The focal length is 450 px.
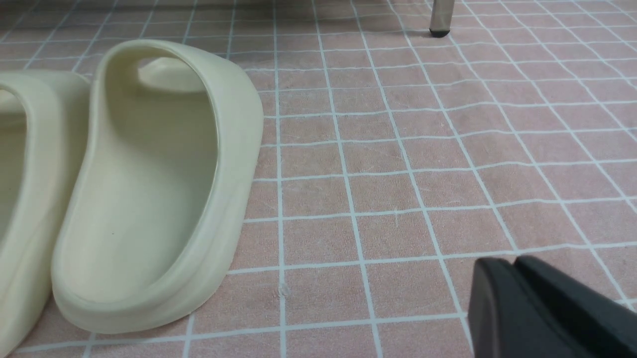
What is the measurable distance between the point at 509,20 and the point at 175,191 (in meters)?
0.443

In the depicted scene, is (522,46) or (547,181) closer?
(547,181)

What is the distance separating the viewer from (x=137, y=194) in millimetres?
296

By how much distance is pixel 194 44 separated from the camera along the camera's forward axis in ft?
1.626

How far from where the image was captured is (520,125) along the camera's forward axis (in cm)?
38.2

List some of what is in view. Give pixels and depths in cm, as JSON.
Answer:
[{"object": "cream slides", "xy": [149, 188], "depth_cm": 30.1}]

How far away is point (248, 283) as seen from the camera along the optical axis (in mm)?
270

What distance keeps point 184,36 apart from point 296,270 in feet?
1.137

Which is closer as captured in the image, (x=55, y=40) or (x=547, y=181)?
(x=547, y=181)

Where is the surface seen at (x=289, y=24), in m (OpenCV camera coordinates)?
(-0.034, -0.187, 0.531)

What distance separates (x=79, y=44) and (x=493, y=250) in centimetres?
46.7

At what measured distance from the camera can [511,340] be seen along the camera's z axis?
0.086m

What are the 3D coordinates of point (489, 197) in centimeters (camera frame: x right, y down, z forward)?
(12.1, 1.0, 32.0)

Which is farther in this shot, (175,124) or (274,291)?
(175,124)

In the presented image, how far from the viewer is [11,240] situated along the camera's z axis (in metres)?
0.236

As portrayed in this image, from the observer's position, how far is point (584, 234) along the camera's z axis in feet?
0.965

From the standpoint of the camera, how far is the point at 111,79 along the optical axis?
30.2cm

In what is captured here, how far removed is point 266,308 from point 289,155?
0.449ft
